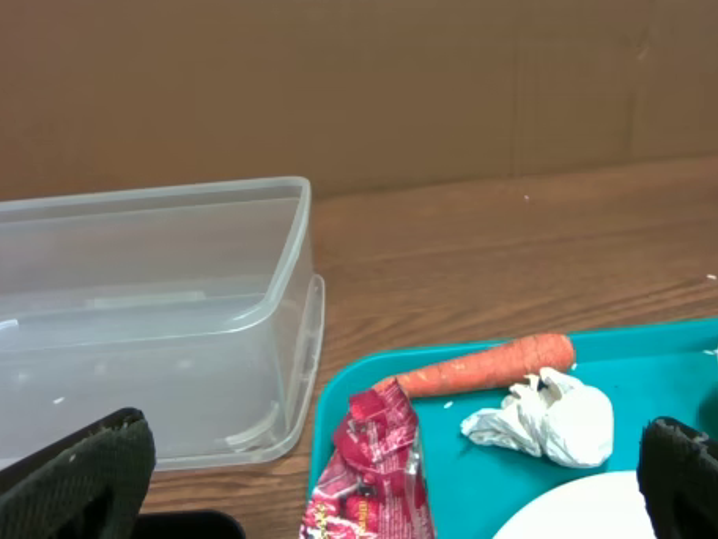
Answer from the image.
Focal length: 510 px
Question: Should the TCP slide left or right to align with the white plate at pixel (591, 508)? Answer in a sentence.
Answer: To line up with the white plate at pixel (591, 508), the gripper must shift right.

Question: Should the TCP slide left or right to align with the orange carrot? Answer in a sentence.
Answer: To line up with the orange carrot, the gripper must shift right.

Question: Should the TCP slide left or right to align with the red wrapper? Answer in a sentence.
Answer: To line up with the red wrapper, the gripper must shift left.

Question: In image space from the wrist cam, does the gripper go up or down toward the white plate at pixel (591, 508)? Answer in a sentence.
Answer: To point straight at the white plate at pixel (591, 508), the robot's hand shifts in its camera picture down.

Question: Give the along-axis distance from the fingertip plane to the orange carrot. Answer in a sentence.
Answer: The remaining forward travel before the fingers are even with the orange carrot is 7.1 inches.

